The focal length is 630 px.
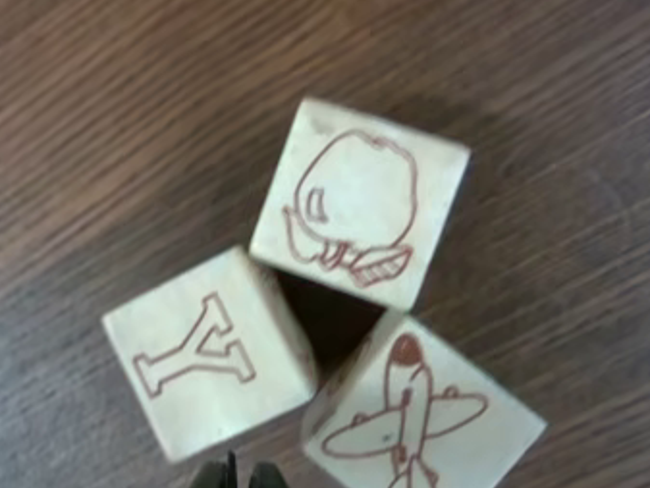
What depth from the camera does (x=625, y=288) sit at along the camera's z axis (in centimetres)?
13.6

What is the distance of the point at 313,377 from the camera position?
0.114 meters

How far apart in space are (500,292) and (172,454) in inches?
2.95

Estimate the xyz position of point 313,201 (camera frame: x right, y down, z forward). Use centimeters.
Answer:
(-0.2, -0.7, 10.9)

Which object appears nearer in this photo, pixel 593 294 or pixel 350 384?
pixel 350 384

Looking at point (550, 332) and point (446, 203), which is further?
point (550, 332)

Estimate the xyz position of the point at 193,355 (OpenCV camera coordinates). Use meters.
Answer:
(-0.023, 0.020, 0.109)

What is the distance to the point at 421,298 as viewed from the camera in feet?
0.451

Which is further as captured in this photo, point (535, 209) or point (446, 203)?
point (535, 209)

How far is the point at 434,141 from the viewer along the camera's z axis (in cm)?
10.8

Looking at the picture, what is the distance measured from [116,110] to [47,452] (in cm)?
8.2

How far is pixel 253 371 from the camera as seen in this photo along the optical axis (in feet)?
0.356

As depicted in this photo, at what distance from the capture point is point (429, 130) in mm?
138

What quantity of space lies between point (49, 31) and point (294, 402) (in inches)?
4.08

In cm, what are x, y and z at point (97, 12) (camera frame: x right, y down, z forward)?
(-5.3, -5.4, 14.1)

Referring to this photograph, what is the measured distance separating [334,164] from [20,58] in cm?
8.7

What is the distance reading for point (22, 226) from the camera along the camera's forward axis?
0.141 m

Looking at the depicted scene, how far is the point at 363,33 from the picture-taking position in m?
0.139

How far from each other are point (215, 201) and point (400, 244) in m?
0.050

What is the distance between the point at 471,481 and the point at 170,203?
0.084 m

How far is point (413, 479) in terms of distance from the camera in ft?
0.356
